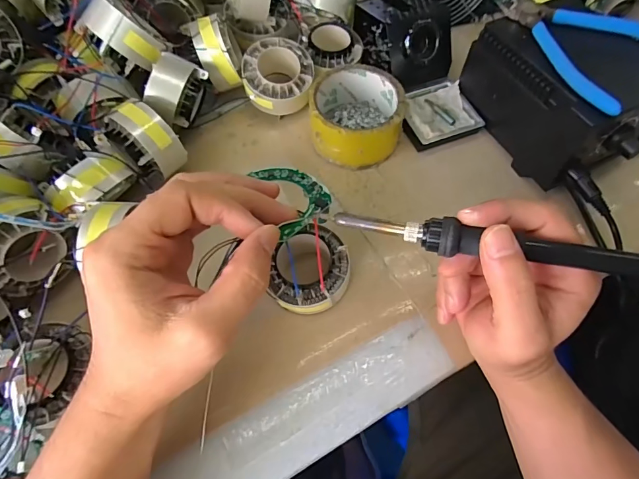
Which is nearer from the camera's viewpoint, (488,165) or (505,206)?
(505,206)

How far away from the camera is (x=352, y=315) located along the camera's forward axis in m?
0.311

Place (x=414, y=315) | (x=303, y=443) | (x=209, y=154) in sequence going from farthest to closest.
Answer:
(x=209, y=154) → (x=414, y=315) → (x=303, y=443)

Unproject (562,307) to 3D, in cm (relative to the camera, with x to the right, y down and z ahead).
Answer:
(13.4, 3.8, 20.8)

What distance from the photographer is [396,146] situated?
0.379 meters

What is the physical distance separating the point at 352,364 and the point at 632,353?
39.3 cm

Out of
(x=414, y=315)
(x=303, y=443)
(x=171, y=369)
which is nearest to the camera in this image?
(x=171, y=369)

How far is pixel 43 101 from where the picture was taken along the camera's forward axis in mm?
354

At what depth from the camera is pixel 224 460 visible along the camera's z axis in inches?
10.74

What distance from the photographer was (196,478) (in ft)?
0.877

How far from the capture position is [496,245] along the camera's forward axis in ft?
0.644

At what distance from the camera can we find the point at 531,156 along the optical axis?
1.100ft

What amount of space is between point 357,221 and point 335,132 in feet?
0.433

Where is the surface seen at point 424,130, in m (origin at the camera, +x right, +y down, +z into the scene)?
(0.099, -0.102, 0.365)

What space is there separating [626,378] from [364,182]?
41.2 cm

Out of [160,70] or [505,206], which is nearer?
[505,206]

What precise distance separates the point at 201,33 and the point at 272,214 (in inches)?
9.27

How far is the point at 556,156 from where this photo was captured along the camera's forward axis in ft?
1.027

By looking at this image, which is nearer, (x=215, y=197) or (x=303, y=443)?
(x=215, y=197)

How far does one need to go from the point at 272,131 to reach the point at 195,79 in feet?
0.270

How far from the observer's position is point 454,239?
0.210m

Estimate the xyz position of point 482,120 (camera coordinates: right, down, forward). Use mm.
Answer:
(158, -115, 369)

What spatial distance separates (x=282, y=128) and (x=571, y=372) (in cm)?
50.0
